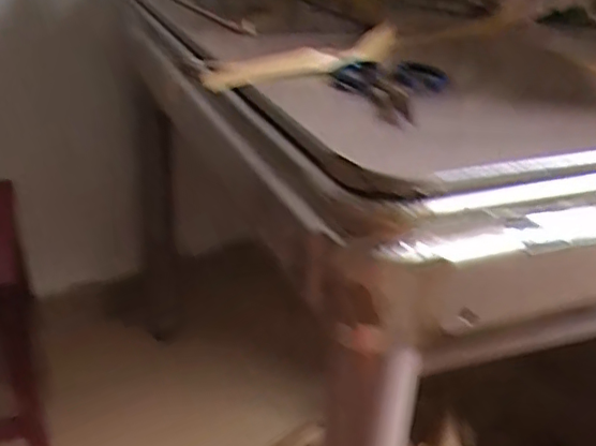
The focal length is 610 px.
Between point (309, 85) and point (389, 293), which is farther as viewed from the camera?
point (309, 85)

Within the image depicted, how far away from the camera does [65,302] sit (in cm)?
144.9

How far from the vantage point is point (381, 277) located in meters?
0.398

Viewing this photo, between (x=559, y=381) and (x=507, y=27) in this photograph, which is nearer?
(x=507, y=27)

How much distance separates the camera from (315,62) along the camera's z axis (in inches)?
22.41

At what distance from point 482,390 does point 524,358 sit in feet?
0.340

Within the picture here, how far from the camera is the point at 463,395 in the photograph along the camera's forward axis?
1220 mm

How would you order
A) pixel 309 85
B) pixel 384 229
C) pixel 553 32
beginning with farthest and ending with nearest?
pixel 553 32 > pixel 309 85 > pixel 384 229

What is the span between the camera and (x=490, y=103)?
98.8 cm

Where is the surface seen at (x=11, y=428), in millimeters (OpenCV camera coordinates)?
(-415, 297, 889)

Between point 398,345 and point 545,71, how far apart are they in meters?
0.679

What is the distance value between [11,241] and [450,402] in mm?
916

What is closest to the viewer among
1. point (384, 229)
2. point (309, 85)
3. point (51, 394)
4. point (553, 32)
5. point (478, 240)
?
point (384, 229)

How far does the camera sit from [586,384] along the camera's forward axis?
46.73 inches

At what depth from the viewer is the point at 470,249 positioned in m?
0.436

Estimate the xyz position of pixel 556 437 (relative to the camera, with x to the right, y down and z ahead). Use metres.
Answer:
(0.515, 0.428, 1.221)

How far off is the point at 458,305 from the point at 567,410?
939 mm

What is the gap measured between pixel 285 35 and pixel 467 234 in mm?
407

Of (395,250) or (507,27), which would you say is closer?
(395,250)

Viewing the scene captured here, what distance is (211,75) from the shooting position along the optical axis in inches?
20.95

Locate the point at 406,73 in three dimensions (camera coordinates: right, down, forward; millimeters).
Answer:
(101, -139, 571)

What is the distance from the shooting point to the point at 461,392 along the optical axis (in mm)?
1220

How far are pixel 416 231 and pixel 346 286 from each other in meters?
0.060
